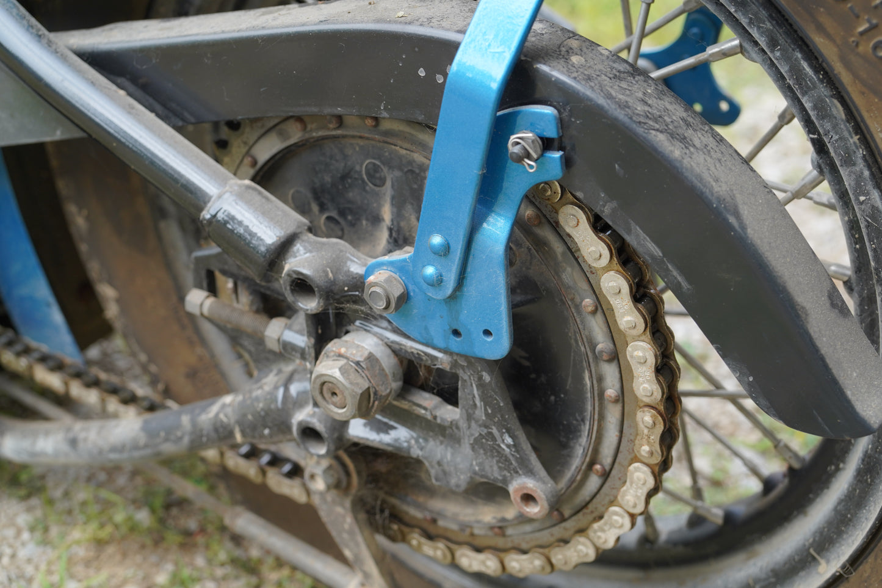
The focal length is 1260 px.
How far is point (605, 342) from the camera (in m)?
0.540
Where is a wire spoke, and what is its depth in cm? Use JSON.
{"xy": [745, 411], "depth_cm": 66.5}
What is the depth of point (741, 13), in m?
0.485
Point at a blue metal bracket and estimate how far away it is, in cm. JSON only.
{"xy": [701, 74], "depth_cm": 73.9}
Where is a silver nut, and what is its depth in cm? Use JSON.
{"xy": [341, 389], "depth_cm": 55.6}
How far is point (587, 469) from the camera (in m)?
0.581
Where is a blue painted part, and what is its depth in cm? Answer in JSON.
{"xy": [484, 251], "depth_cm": 49.9}
